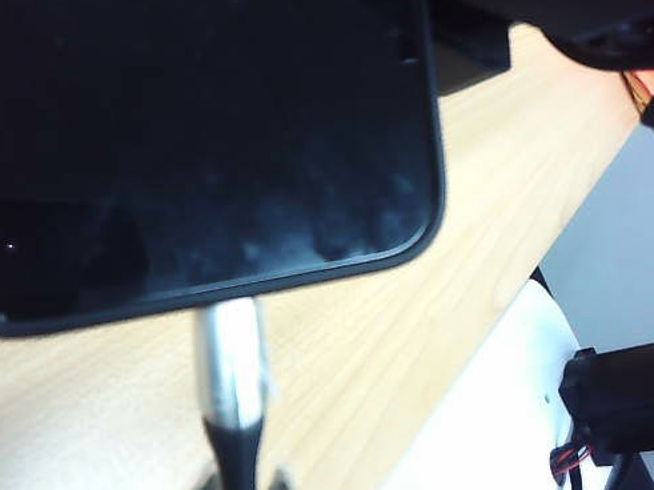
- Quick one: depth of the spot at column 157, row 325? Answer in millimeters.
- 182 mm
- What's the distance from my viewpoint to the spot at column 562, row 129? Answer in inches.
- 21.4 in
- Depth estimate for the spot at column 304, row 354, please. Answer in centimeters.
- 22.4 cm
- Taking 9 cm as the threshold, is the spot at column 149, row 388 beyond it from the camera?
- yes
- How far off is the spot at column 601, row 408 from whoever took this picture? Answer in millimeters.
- 359 mm
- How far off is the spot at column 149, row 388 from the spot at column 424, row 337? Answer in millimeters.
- 150 mm
